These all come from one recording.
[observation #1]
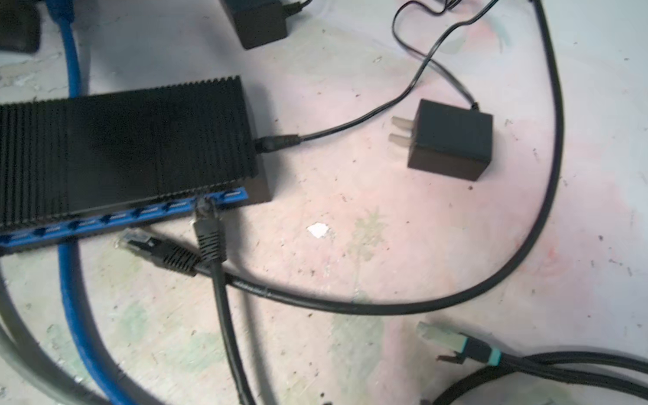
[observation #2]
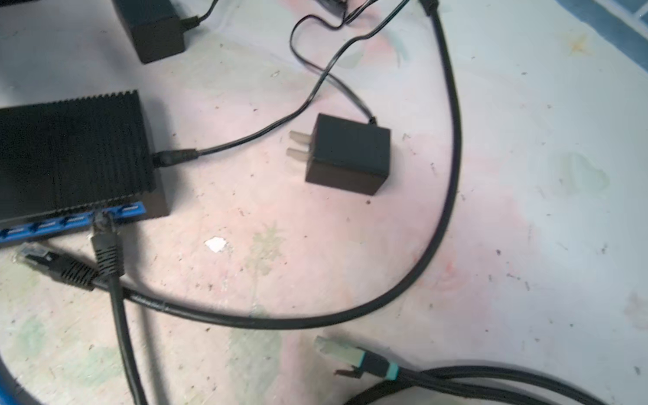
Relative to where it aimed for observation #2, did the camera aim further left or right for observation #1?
Left.

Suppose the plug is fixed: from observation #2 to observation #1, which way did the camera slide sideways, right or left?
Left.

